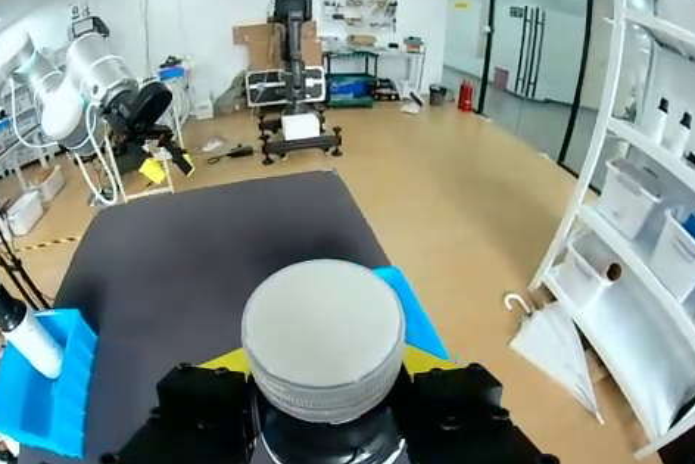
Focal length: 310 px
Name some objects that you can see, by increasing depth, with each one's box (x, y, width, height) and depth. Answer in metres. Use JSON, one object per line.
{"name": "blue plastic bin", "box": [374, 267, 75, 92], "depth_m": 0.375}
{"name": "white plastic bin", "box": [555, 242, 56, 66], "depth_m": 1.124}
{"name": "cardboard box", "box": [233, 21, 84, 23], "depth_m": 3.183}
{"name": "red fire extinguisher", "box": [458, 81, 16, 31], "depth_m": 3.788}
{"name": "black trash can", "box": [428, 85, 20, 21], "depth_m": 3.910}

